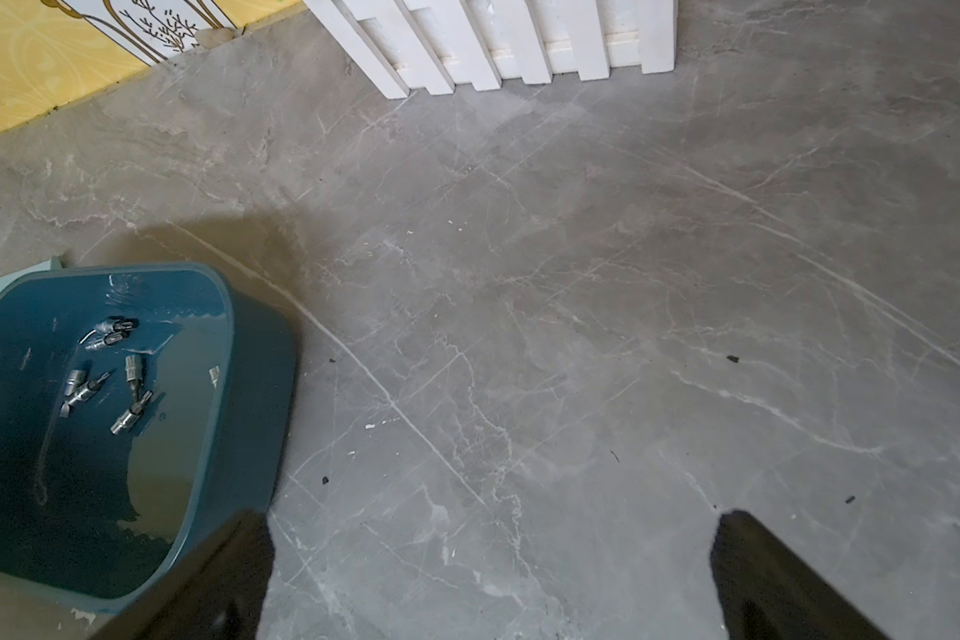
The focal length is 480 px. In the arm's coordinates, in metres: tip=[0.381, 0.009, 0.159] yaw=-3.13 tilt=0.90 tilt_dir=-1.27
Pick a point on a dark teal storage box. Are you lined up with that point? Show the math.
Dark teal storage box: pixel (66, 510)
Where the gripper would land, going straight down: (594, 498)
Offset right in the image ≈ -0.371 m
Offset up in the image ≈ -0.018 m
Image right, in the arm's axes = (cos(yaw), sin(yaw)) = (cos(-3.13), sin(-3.13)) = (-1.000, -0.012)
Image up, in the arm's axes = (-sin(yaw), cos(yaw)) = (0.012, -1.000)
Move = offset right × image right + offset up × image up = -0.371 × (-1.000, -0.012) + (-0.018) × (0.012, -1.000) = (0.371, 0.022) m
Goal = tip + move = (0.381, 0.009) + (0.371, 0.022) = (0.752, 0.031) m
Length of the move = √(0.371² + 0.022²) = 0.372 m
Lined up (within 0.02 m)? 0.372 ≥ 0.02, so no
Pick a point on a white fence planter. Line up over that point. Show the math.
White fence planter: pixel (494, 18)
Where the gripper would land, going straight down: (594, 498)
Offset right in the image ≈ -0.031 m
Offset up in the image ≈ 0.239 m
Image right, in the arm's axes = (cos(yaw), sin(yaw)) = (cos(-3.13), sin(-3.13)) = (-1.000, -0.012)
Image up, in the arm's axes = (-sin(yaw), cos(yaw)) = (0.012, -1.000)
Move = offset right × image right + offset up × image up = -0.031 × (-1.000, -0.012) + 0.239 × (0.012, -1.000) = (0.034, -0.239) m
Goal = tip + move = (0.381, 0.009) + (0.034, -0.239) = (0.415, -0.230) m
Length of the move = √(0.034² + (-0.239)²) = 0.241 m
Lined up before the move (within 0.02 m)? 0.241 ≥ 0.02, so no
